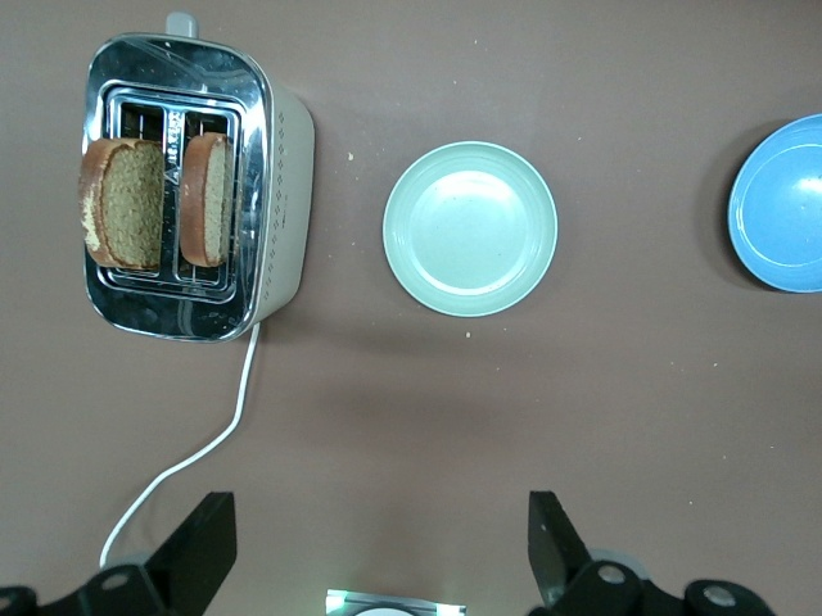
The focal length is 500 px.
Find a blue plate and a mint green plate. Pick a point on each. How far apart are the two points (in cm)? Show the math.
Blue plate: pixel (775, 212), depth ≈ 57.3 cm
Mint green plate: pixel (469, 223), depth ≈ 58.3 cm
Offset in the image plane ≈ 35.5 cm
Depth offset = 58.3 - 57.3 = 1.0 cm
Straight-line distance = √(offset in the image plane² + depth offset²) = √(35.5² + 1.0²) = 35.5 cm
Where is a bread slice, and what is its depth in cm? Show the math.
Position in the image: (121, 170)
Opposite edges: (121, 139), (121, 266)
Size in pixels = 266 - 139 = 127 px
True size ≈ 9.9 cm
Depth = focal length · true size / size in pixels = 500 · 9.9 / 127 = 39.0 cm
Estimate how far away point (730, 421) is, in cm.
63.6
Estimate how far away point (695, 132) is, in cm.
56.5
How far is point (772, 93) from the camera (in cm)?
55.5
